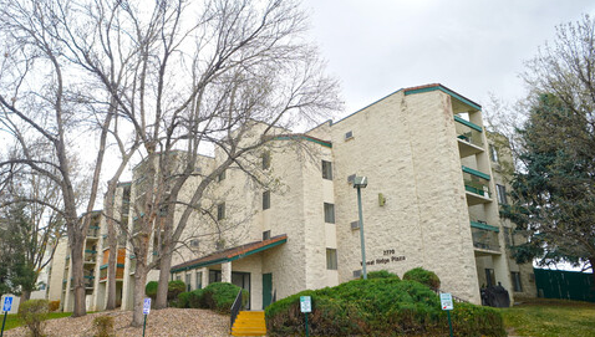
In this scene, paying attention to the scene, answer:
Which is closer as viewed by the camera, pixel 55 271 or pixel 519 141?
pixel 519 141

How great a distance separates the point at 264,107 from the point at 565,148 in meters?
11.9

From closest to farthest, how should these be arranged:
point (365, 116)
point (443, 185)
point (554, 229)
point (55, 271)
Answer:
point (554, 229)
point (443, 185)
point (365, 116)
point (55, 271)

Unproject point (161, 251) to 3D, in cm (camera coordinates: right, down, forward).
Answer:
(-625, 382, 1738)

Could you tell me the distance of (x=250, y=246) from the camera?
22796 millimetres

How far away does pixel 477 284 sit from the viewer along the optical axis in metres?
18.6

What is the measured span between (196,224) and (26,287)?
1195cm

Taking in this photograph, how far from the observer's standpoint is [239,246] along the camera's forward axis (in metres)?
23.3

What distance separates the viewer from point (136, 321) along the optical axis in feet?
47.8

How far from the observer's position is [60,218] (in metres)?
25.3

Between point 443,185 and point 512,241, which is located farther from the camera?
point 512,241

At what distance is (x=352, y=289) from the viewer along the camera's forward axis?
45.5 ft

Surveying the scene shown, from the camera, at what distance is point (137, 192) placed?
2230 cm

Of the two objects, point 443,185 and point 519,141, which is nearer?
point 443,185

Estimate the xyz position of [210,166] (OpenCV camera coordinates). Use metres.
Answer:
(-7.02, -0.18, 31.25)

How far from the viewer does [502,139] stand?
28327mm

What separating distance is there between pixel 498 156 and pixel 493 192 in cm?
534

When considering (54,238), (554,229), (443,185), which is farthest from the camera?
(54,238)

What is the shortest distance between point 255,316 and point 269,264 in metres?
6.63

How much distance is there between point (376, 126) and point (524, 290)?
14.6 m

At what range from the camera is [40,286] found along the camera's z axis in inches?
2007

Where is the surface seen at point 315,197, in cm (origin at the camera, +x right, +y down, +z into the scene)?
(100, 172, 2358)

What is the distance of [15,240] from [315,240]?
1999 cm
